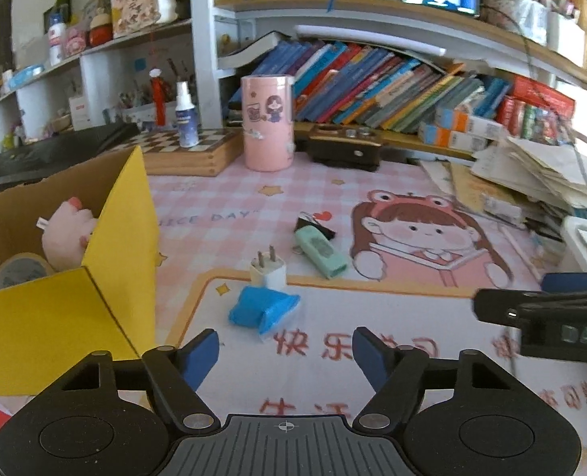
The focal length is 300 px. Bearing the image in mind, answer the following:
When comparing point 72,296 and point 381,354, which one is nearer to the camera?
point 381,354

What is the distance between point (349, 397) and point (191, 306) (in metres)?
0.158

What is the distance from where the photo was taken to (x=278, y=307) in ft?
0.752

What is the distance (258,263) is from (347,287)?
3.42 inches

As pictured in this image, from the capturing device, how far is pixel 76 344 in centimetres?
14.3

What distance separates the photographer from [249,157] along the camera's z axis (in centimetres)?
49.7

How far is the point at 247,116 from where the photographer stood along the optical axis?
0.455 m

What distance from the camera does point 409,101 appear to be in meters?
0.567

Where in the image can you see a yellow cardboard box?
[61,306]

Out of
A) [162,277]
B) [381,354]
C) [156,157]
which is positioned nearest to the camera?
[381,354]

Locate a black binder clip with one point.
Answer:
[310, 220]

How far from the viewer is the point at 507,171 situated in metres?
0.454

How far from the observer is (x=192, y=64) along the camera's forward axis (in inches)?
28.38

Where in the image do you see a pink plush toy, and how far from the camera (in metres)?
(70, 233), 0.238 metres

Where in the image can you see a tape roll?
(21, 270)

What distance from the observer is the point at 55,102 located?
0.808 metres

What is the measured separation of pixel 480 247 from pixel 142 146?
1.964 ft

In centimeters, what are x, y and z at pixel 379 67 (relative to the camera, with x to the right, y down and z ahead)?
(18.0, -36.1, 53.8)

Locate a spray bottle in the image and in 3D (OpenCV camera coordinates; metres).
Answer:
(187,117), at (-0.176, -0.206, 0.454)

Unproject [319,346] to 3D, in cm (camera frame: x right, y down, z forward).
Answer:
(2.1, 8.5, 22.5)

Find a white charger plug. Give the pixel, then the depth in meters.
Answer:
(269, 271), 0.256 meters

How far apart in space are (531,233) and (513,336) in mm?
240

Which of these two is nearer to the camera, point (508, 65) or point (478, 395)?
point (478, 395)
